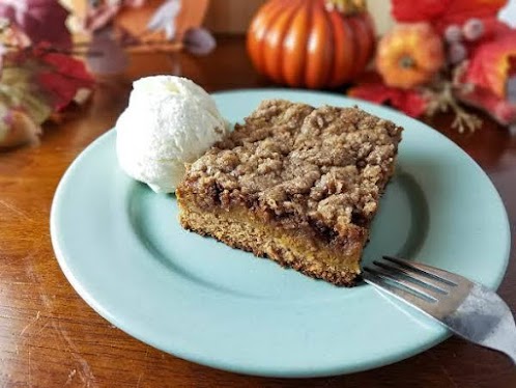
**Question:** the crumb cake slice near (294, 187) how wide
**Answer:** 79 millimeters

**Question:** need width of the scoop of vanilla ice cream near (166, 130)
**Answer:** 52 millimeters

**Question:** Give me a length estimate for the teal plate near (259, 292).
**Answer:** 189 millimeters

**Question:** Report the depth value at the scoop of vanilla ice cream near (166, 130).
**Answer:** 427 millimeters

